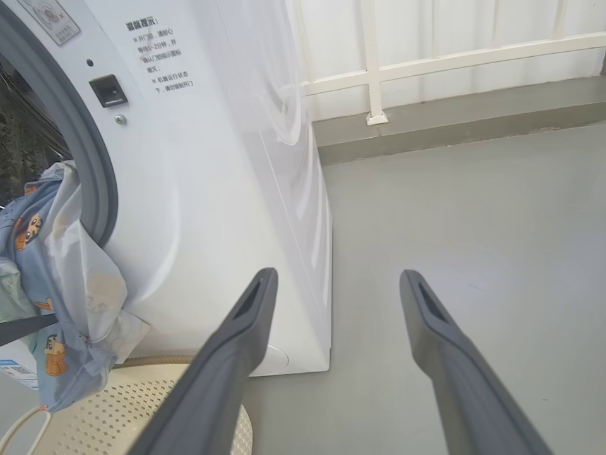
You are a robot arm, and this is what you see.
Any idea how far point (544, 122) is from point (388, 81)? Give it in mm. Roughly 468 mm.
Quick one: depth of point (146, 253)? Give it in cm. Roughly 35.7 cm.
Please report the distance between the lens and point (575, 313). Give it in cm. Roughly 43.7 cm.
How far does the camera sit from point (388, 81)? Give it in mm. Roughly 934 mm.
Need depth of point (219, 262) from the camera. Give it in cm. Roughly 33.1 cm.
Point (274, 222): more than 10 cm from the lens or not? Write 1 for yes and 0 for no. 1
